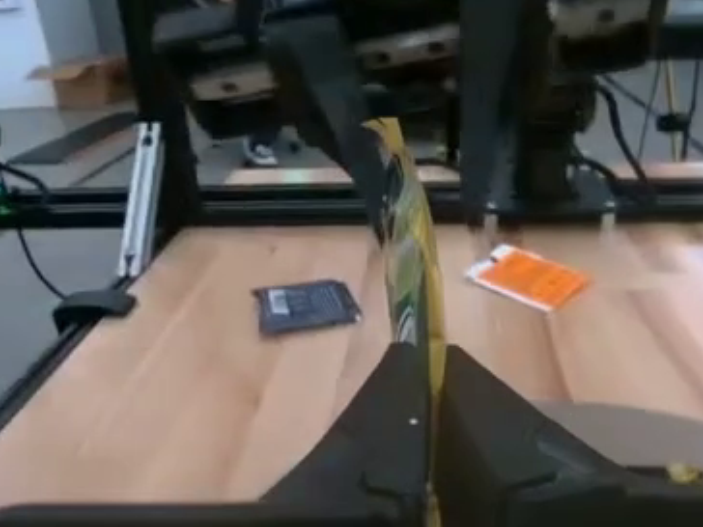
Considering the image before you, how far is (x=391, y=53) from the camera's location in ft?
0.760

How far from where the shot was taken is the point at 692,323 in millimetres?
424

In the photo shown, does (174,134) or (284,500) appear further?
(174,134)

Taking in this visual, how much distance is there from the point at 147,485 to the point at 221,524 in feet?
1.055

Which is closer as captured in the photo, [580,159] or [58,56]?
[580,159]

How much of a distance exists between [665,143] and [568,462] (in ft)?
4.182

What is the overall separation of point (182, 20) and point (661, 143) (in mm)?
1161

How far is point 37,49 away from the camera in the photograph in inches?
194.85

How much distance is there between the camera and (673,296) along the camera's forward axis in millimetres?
460

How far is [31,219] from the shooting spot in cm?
66.7

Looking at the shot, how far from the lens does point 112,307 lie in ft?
1.582

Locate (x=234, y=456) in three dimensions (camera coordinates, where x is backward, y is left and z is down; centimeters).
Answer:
(-33.9, 6.3, 10.5)

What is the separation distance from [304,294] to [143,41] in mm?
278

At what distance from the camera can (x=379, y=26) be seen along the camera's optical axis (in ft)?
0.751

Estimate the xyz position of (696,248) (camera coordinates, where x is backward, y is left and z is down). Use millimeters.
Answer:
(-525, -294, -13)

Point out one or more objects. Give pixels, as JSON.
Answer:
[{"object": "yellow tea sachet", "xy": [406, 263]}]

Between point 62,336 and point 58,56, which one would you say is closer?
point 62,336

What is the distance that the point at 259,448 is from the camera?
0.343m
